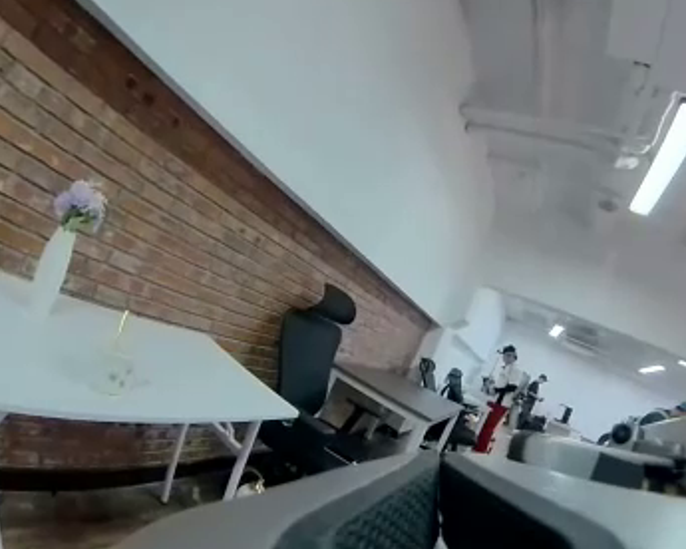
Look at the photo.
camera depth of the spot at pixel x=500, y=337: 4.43 m
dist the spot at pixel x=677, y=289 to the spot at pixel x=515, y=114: 2.90 m
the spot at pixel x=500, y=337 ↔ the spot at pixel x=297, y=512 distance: 5.17 m
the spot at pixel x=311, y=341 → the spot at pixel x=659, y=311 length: 3.73 m
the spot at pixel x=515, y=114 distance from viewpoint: 1.84 m
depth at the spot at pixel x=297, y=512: 0.07 m
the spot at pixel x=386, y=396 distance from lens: 1.87 m
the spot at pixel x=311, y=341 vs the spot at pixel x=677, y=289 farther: the spot at pixel x=677, y=289
